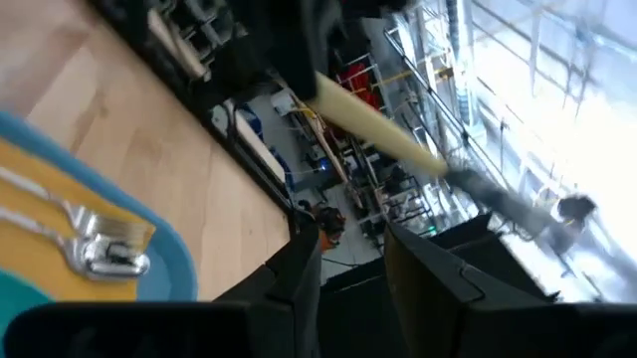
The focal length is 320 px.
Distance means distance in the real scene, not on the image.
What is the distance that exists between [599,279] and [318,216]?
10.096ft

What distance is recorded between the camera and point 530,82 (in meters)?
3.436

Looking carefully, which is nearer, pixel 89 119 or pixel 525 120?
pixel 89 119

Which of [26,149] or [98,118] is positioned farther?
[98,118]

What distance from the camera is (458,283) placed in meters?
0.064

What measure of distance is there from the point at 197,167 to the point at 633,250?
3999 mm

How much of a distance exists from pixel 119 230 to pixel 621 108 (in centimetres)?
363.4

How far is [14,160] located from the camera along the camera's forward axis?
237 millimetres

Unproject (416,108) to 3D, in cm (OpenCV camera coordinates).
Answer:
(141.8, -105.8, 470.4)

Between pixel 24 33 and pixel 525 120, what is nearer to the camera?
pixel 24 33

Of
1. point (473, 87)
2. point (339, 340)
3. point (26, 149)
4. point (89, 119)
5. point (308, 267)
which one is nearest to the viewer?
point (308, 267)

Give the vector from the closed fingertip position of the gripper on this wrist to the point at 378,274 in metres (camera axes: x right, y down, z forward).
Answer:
(0.498, 0.797, 2.667)

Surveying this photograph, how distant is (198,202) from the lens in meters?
0.468

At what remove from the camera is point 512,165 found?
4.014 meters

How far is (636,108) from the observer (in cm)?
254.0

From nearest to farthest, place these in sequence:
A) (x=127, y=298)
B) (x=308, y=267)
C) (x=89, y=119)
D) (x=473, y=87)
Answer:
1. (x=308, y=267)
2. (x=127, y=298)
3. (x=89, y=119)
4. (x=473, y=87)

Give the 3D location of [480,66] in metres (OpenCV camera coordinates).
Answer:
(2.065, -1.480, 4.103)

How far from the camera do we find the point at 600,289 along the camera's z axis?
335.6 cm

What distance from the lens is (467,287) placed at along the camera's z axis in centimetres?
6.2

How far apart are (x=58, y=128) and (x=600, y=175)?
3.990 m

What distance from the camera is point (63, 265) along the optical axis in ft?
0.798

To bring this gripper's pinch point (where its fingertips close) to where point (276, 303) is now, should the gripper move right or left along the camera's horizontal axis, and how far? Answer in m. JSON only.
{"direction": "left", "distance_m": 0.018}

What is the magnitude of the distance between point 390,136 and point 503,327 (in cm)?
13.4

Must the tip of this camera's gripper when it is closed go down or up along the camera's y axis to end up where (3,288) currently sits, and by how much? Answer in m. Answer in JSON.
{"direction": "down", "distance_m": 0.051}

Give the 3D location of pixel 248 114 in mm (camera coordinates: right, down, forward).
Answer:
(-648, -598, 2902)

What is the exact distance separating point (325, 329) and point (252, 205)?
7.419 feet

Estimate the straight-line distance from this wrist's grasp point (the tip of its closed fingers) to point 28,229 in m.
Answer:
0.255
